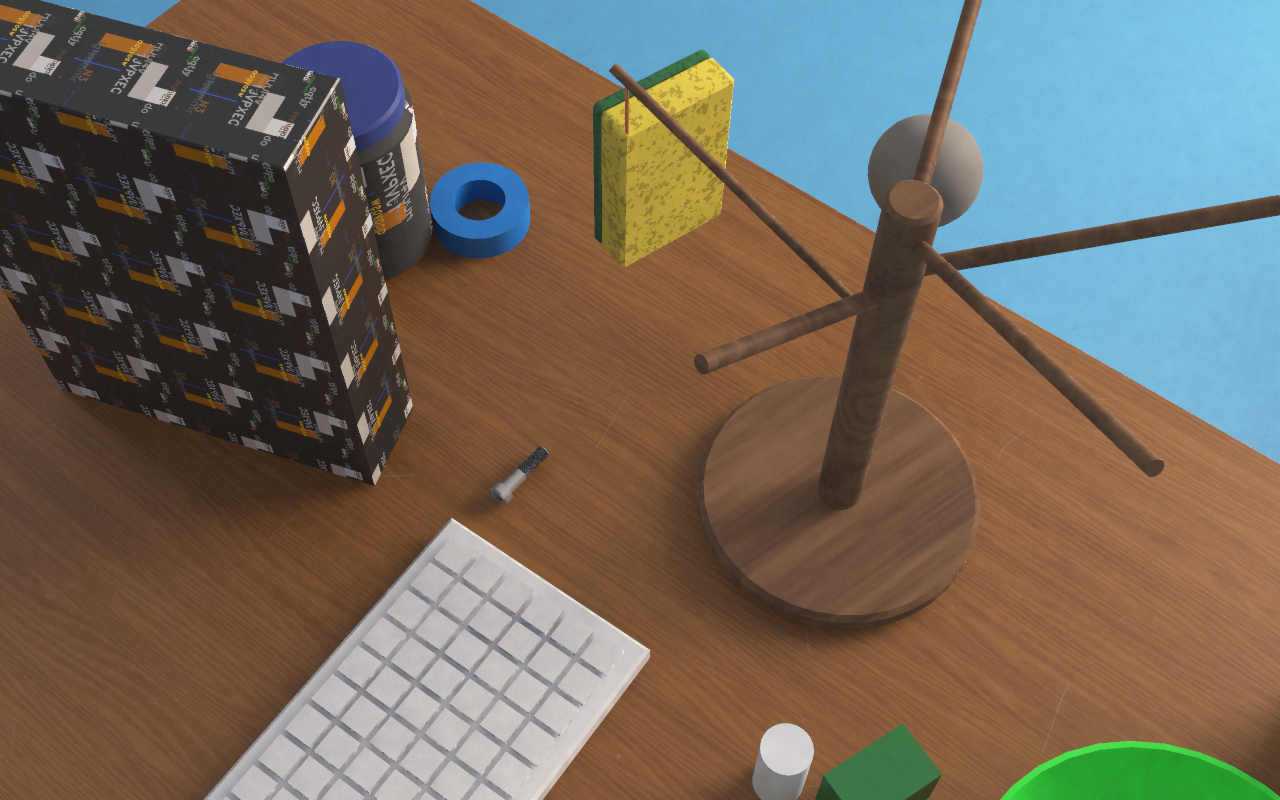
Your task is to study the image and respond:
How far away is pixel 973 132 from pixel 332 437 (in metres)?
1.231

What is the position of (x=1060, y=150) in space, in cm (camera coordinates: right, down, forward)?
(51.0, -30.3, 180.7)

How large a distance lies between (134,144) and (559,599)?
308 mm

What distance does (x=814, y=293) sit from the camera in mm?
894

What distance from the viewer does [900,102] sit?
184.6 centimetres

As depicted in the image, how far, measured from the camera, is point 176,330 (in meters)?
0.744

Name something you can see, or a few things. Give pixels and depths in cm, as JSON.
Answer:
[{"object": "ball", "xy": [949, 170], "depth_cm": 76.9}]

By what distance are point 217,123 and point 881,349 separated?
0.302 meters

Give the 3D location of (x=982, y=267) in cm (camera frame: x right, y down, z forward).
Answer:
(39.3, -15.2, 171.0)

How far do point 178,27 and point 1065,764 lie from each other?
731mm

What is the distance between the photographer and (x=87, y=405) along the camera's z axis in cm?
84.6

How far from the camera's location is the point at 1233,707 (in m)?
0.758

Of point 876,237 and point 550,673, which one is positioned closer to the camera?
point 876,237

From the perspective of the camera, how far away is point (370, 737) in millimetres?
730

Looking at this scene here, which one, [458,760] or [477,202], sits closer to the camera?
[458,760]

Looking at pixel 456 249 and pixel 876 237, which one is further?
pixel 456 249

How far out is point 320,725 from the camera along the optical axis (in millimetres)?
729

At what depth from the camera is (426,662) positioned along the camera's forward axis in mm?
748
